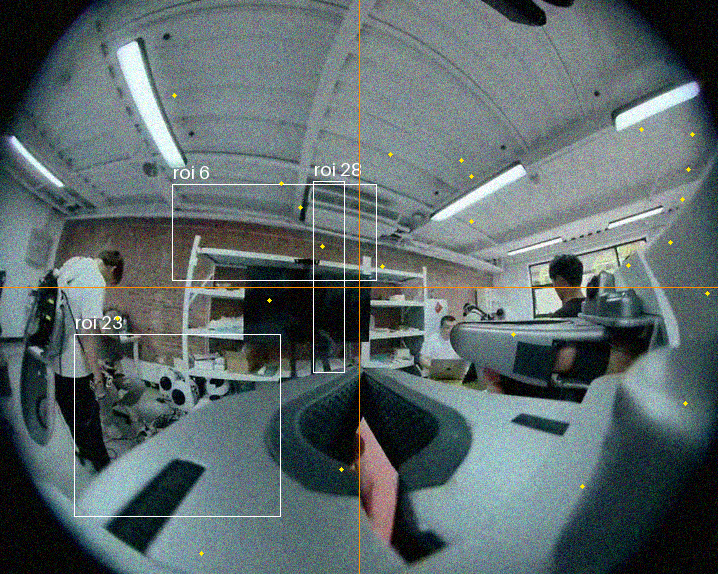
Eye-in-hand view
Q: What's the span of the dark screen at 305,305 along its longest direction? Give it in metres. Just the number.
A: 1.20
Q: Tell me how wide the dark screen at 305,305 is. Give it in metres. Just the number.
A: 0.74
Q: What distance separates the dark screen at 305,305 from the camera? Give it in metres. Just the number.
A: 1.53
